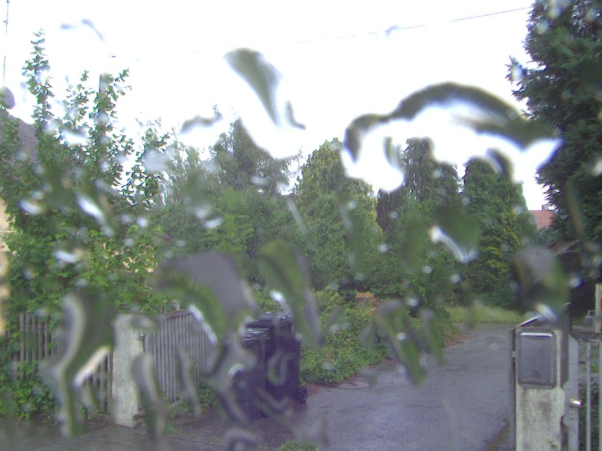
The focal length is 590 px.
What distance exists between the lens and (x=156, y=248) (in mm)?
6790

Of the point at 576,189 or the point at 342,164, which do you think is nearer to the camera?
the point at 576,189

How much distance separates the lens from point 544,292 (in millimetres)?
29896

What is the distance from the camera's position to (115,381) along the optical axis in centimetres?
595

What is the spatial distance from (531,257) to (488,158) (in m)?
12.5

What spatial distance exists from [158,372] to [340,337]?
4558mm

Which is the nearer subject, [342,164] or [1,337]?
[1,337]

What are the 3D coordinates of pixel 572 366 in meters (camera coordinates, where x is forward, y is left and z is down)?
(3.91, -1.82, 0.91)

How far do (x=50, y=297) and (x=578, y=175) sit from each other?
17.8 ft

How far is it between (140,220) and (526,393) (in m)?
5.19

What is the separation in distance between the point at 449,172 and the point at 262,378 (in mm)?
37007

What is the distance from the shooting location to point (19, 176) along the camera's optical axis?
7563mm

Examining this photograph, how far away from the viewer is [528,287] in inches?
1121

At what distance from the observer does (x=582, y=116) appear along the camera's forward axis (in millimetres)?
4615

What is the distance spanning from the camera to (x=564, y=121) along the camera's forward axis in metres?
4.78

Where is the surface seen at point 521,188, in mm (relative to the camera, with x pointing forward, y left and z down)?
(39175, -14392, -2279)

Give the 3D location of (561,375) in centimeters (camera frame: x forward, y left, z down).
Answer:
(391, -175, 97)

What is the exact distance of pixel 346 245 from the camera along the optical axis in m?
22.1

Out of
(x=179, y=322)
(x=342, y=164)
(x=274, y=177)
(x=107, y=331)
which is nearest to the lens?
(x=107, y=331)

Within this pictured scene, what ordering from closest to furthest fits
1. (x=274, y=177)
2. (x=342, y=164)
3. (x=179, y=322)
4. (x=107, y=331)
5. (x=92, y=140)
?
1. (x=107, y=331)
2. (x=179, y=322)
3. (x=92, y=140)
4. (x=342, y=164)
5. (x=274, y=177)

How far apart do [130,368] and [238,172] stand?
3746cm

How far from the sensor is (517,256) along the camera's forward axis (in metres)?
36.7

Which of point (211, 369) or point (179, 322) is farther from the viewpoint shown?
point (211, 369)
